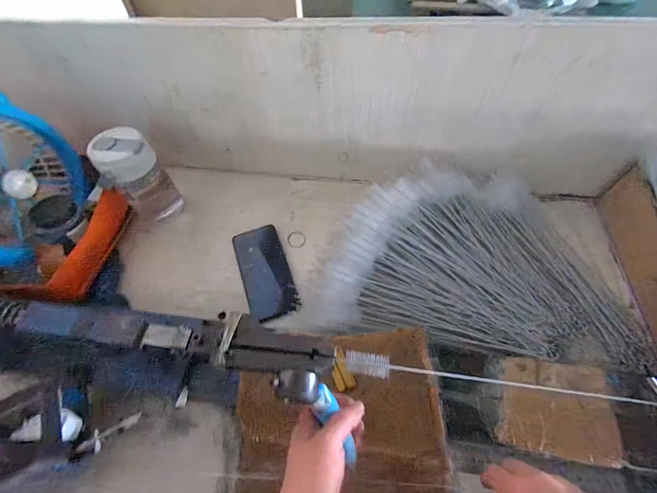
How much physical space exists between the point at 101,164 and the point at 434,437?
0.56m

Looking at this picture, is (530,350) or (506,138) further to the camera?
(506,138)

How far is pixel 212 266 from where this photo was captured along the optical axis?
1.903 feet

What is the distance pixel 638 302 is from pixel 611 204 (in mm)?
157

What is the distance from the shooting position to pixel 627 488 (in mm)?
345

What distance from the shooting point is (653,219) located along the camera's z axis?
438 millimetres

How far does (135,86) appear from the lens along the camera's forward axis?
50.8 centimetres

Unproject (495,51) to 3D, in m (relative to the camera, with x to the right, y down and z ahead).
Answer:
(0.210, -0.246, 0.398)

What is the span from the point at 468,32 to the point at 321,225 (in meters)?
0.34

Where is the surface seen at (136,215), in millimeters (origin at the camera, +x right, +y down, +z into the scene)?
(-345, -56, 569)

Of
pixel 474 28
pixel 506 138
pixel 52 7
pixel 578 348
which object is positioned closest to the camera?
pixel 474 28

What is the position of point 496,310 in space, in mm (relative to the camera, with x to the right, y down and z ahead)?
(227, 86, 428)

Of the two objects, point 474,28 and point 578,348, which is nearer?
point 474,28

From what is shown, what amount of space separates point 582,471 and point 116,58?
0.84 metres

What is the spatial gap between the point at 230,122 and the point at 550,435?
2.083 ft

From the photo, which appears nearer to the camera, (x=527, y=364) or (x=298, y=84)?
(x=527, y=364)

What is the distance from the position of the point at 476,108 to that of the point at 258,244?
393 mm

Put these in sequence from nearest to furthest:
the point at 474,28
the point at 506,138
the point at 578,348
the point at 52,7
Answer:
the point at 474,28 < the point at 578,348 < the point at 506,138 < the point at 52,7

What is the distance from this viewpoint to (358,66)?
43.8 centimetres

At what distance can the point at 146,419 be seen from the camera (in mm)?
402

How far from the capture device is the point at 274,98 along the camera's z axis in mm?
513

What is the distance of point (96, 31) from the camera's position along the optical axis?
1.494ft

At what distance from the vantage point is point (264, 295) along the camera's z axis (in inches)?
18.99
